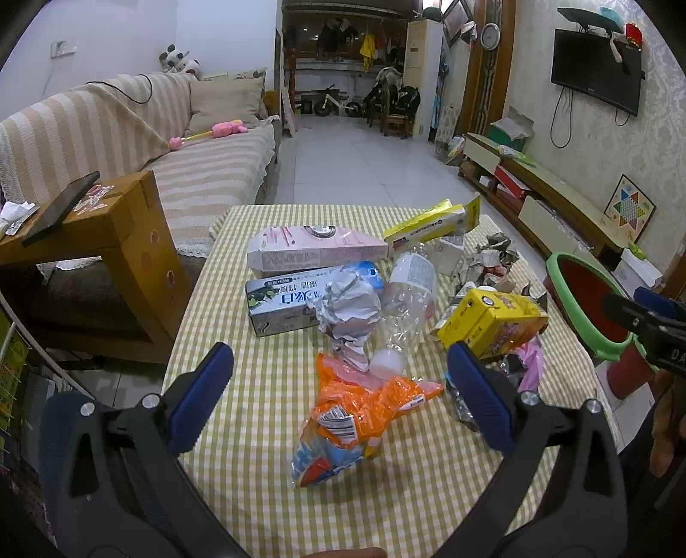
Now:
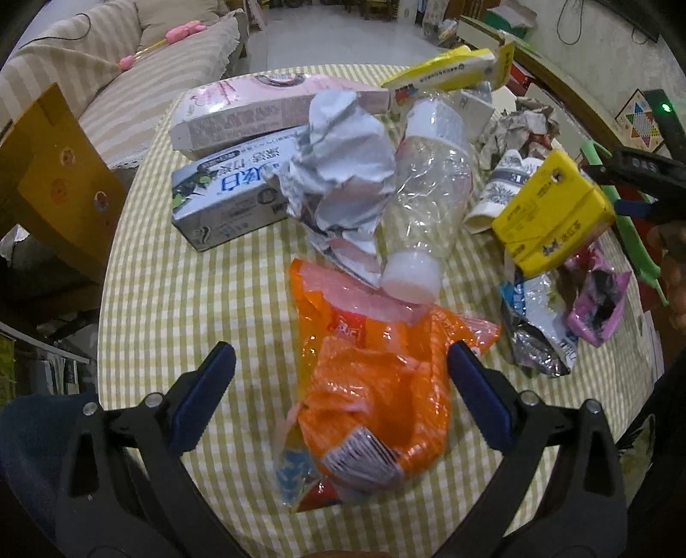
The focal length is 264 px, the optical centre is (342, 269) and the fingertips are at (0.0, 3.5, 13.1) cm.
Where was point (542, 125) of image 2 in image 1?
[495, 259]
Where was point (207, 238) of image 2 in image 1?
[266, 329]
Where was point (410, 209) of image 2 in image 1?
[393, 325]
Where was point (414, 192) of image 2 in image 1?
[395, 315]
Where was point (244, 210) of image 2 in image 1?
[293, 316]
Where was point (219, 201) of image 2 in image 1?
[280, 309]
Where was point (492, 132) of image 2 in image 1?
[460, 268]
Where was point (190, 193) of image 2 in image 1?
[261, 299]
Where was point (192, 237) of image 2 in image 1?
[257, 327]
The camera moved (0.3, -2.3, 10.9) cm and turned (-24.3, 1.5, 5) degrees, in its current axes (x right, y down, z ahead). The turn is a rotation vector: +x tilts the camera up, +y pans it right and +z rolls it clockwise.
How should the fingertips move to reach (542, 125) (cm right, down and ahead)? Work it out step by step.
Match in image 1: (495, 259)
Lens distortion: too large to triangulate
Depth ≈ 15.5 cm
Right of the camera ≈ 17.6 cm
Down from the camera ≈ -12.6 cm
Offset = (right, down, depth) - fingertips = (17.6, -12.6, 15.5) - (0.0, 3.5, 13.1) = (17.6, -16.1, 2.4) cm
Between the fingers? no
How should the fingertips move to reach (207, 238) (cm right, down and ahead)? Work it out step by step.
Match in image 1: (266, 329)
Lens distortion: too large to triangulate
Depth ≈ 15.8 cm
Right of the camera ≈ -9.0 cm
Down from the camera ≈ -2.0 cm
Offset = (right, down, depth) - fingertips = (-9.0, -2.0, 15.8) - (0.0, 3.5, 13.1) = (-9.0, -5.5, 2.7) cm
Between the fingers? no
